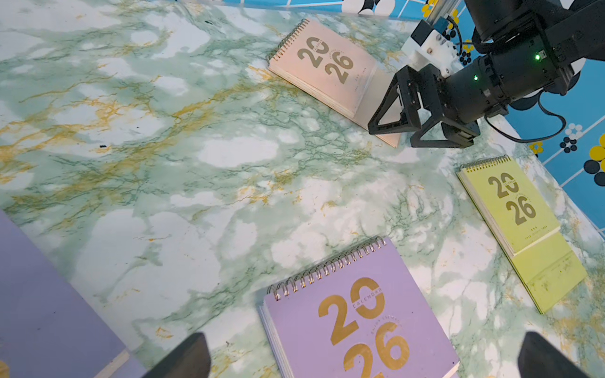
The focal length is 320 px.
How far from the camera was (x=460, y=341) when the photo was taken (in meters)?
0.327

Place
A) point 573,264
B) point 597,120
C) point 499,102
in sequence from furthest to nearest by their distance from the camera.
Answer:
1. point 597,120
2. point 573,264
3. point 499,102

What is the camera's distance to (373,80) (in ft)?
1.658

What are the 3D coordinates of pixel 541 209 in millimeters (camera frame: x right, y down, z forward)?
(398, 33, 468)

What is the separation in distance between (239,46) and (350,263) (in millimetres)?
326

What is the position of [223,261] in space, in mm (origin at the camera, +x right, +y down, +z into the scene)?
(-67, 60, 306)

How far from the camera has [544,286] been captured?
393mm

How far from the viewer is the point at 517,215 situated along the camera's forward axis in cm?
43.9

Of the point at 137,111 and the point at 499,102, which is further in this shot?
the point at 137,111

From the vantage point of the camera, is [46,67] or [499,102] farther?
[46,67]

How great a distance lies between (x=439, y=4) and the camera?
74.0 cm

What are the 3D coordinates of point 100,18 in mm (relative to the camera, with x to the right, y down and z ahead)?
(-231, -188, 407)

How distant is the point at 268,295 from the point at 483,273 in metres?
0.278

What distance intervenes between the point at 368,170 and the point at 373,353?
0.687ft

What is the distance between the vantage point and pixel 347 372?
0.897 ft

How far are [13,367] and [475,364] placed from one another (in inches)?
14.67

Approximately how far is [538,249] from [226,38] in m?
0.539

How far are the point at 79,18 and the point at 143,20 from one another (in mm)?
63

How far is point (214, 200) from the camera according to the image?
333 millimetres

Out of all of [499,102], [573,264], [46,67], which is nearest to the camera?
[499,102]

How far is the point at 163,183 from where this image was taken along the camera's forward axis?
329 millimetres

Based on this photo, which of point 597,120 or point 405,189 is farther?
point 597,120

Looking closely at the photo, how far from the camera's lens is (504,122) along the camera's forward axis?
1.964 feet
